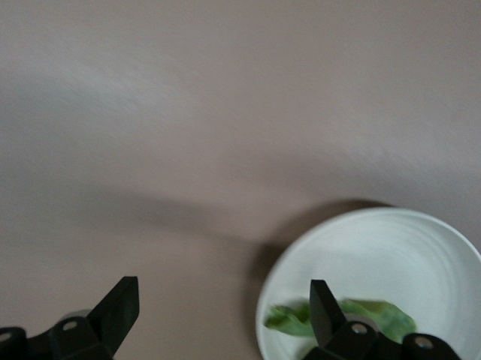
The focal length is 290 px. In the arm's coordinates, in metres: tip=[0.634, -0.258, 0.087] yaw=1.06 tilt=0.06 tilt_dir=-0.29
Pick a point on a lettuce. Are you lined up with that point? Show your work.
Lettuce: pixel (289, 319)
Going straight down, the gripper lands at: (229, 238)
Offset right in the image: about 0.051 m
Offset up in the image: about -0.069 m
Image right, in the arm's axes = (cos(yaw), sin(yaw)) = (cos(1.06), sin(1.06)) = (0.489, 0.872)
Image up, in the arm's axes = (-sin(yaw), cos(yaw)) = (-0.872, 0.489)
Move = offset right * image right + offset up * image up = 0.051 * (0.489, 0.872) + (-0.069) * (-0.872, 0.489) = (0.085, 0.011) m
Target = tip + move = (0.634, -0.258) + (0.085, 0.011) = (0.719, -0.247) m
Distance to move = sqrt(0.085^2 + 0.011^2) = 0.086 m
Lined up (within 0.02 m)? 0.086 >= 0.02, so no
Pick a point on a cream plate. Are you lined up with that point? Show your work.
Cream plate: pixel (391, 247)
Going straight down, the gripper lands at: (229, 238)
Offset right in the image: about 0.141 m
Offset up in the image: about -0.010 m
Image right, in the arm's axes = (cos(yaw), sin(yaw)) = (cos(1.06), sin(1.06)) = (0.489, 0.872)
Image up, in the arm's axes = (-sin(yaw), cos(yaw)) = (-0.872, 0.489)
Move = offset right * image right + offset up * image up = 0.141 * (0.489, 0.872) + (-0.010) * (-0.872, 0.489) = (0.078, 0.118) m
Target = tip + move = (0.634, -0.258) + (0.078, 0.118) = (0.712, -0.140) m
Distance to move = sqrt(0.078^2 + 0.118^2) = 0.141 m
Lined up (within 0.02 m)? 0.141 >= 0.02, so no
